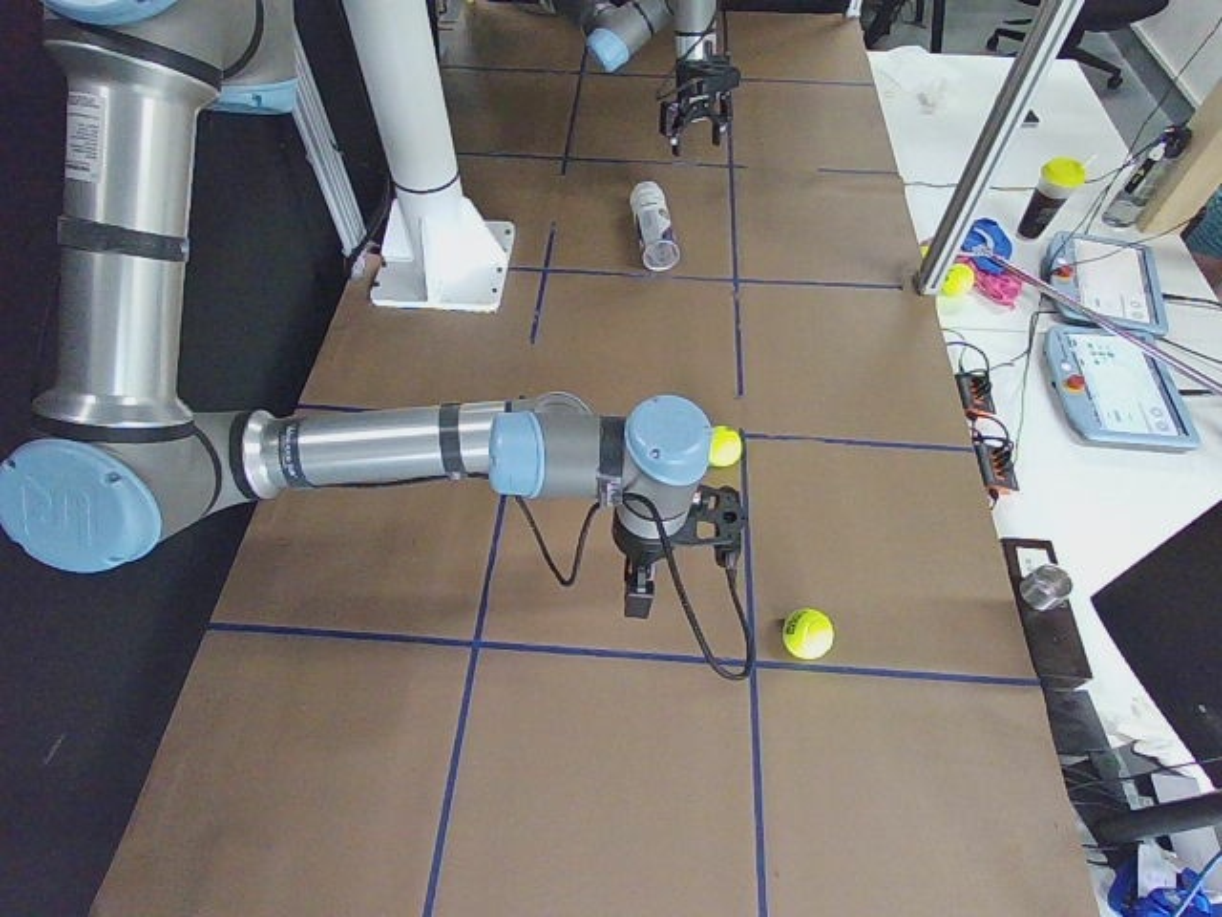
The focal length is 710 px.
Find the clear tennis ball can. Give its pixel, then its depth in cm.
(661, 249), 149.6 cm
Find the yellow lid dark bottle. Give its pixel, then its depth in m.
(1056, 180), 1.570 m
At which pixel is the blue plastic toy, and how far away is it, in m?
(988, 235), 1.685 m
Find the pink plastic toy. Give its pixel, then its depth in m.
(991, 283), 1.573 m
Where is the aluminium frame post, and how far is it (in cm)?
(1005, 128), 113.6 cm
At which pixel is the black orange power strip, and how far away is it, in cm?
(997, 465), 128.1 cm
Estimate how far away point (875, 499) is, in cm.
116.3
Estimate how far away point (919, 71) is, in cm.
214.8
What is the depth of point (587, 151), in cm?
172.3
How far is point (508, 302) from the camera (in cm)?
142.7
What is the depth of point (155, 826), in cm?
89.0
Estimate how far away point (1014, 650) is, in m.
1.02
